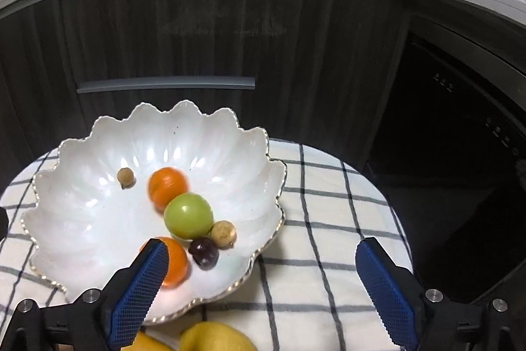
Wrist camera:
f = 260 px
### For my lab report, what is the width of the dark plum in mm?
Approx. 25mm

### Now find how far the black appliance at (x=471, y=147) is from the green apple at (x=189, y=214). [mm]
Approx. 505mm

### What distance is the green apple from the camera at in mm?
Approx. 235mm

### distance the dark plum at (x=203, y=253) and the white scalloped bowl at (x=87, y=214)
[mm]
Approx. 163mm

